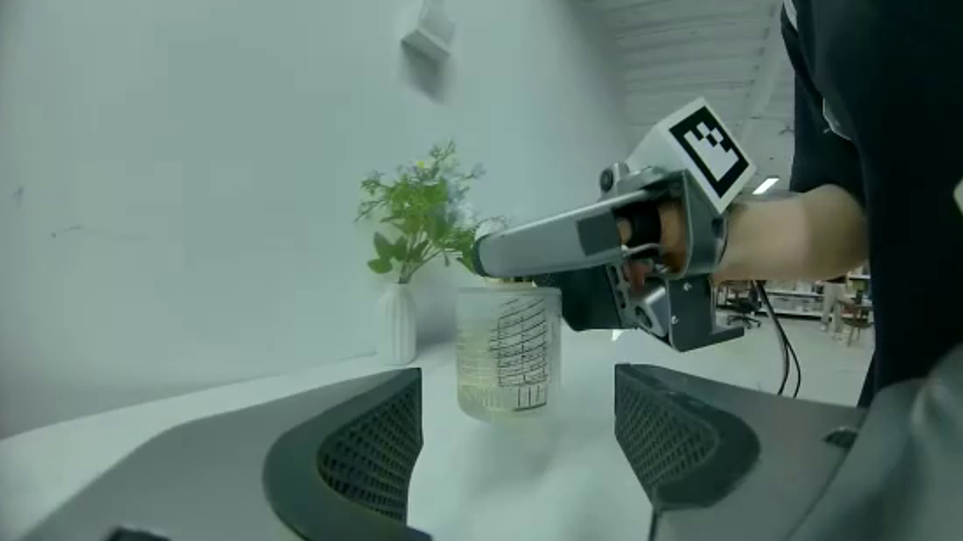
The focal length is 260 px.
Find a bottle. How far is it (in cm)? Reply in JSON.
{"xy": [510, 352], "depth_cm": 13.9}
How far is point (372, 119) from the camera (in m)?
0.371
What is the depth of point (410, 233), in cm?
34.4
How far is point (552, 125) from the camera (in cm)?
86.8
